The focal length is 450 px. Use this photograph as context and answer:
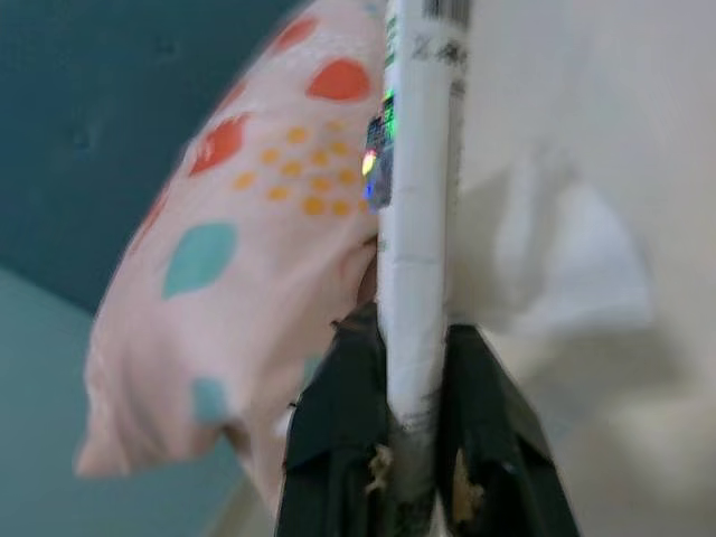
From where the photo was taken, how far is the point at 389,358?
0.236 feet

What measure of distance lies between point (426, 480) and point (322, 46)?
14.35 inches

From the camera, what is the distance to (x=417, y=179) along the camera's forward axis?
69 millimetres

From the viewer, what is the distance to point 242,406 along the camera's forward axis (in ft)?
0.697

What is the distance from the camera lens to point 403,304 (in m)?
0.070

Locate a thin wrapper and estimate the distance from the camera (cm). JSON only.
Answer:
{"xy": [415, 203], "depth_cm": 6.9}

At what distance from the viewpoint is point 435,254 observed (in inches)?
2.75

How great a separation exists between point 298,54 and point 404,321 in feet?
1.140

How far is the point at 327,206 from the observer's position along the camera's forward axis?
285mm

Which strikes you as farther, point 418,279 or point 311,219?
point 311,219

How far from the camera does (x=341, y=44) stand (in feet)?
1.248

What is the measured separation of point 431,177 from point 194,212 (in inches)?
9.02

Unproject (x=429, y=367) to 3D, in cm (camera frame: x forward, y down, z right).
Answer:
(7.2, 1.7, 1.1)

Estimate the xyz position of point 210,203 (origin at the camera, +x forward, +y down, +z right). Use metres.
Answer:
(0.268, -0.035, -0.087)

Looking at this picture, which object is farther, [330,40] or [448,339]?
[330,40]

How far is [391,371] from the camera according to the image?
0.072 m

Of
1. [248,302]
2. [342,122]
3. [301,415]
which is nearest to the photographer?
[301,415]

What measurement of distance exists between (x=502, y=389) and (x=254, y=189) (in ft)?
0.744
